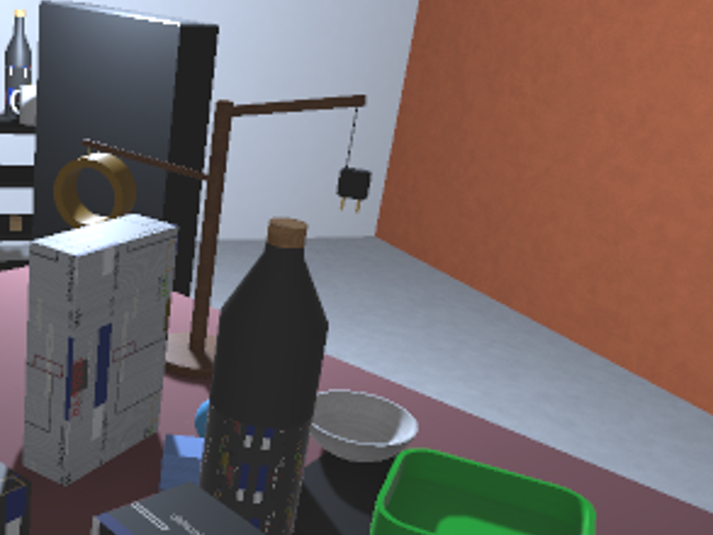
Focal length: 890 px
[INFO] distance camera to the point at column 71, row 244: 79.1 centimeters.
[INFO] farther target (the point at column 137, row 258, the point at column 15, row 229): The point at column 15, row 229.
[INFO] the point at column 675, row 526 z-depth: 99.0 centimeters.
